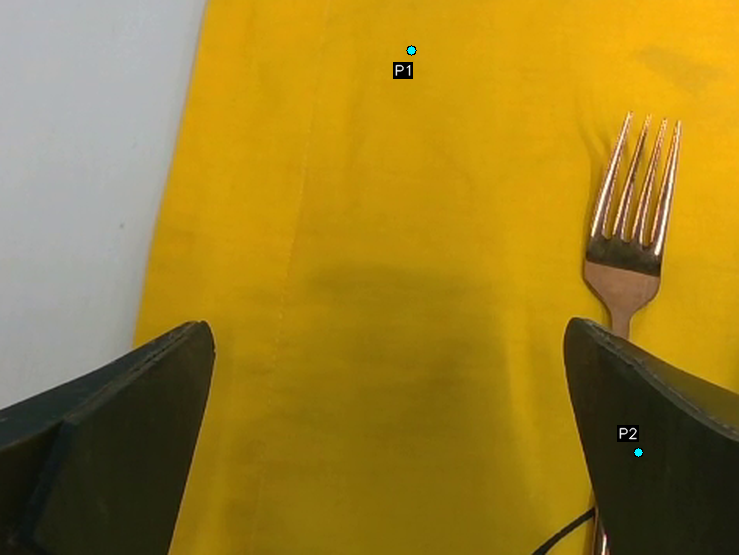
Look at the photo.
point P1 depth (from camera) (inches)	9
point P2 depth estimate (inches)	4
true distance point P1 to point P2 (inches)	6
